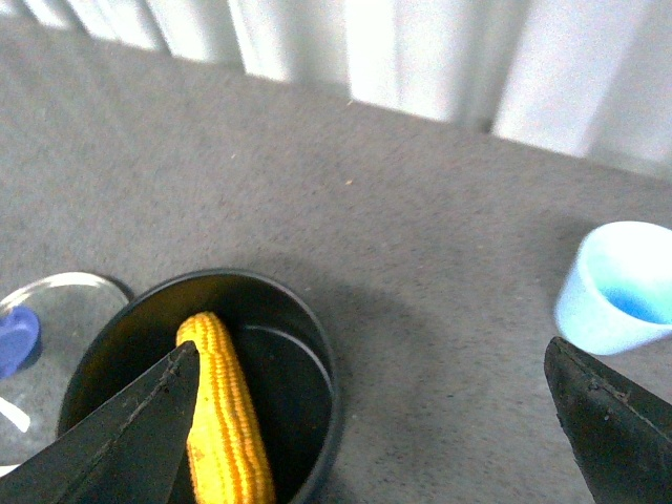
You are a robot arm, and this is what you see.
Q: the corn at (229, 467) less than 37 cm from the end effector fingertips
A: Yes
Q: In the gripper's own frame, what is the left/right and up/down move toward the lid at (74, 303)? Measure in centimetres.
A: 25.2 cm to the left / 16.1 cm down
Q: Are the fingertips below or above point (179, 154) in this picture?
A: Below
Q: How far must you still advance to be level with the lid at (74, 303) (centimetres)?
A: 23.5 cm
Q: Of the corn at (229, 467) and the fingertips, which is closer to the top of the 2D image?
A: The fingertips
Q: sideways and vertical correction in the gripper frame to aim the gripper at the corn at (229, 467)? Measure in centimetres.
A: 7.1 cm to the left / 16.2 cm down
